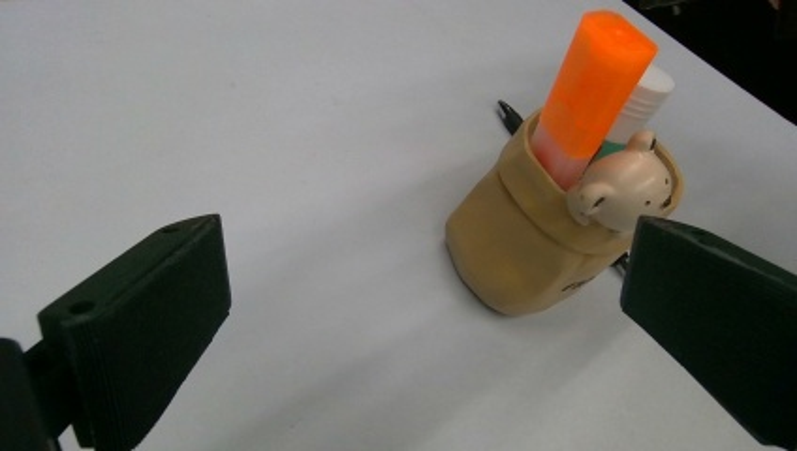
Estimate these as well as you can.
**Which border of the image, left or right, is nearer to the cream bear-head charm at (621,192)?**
right

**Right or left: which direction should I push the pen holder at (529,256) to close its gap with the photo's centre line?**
left

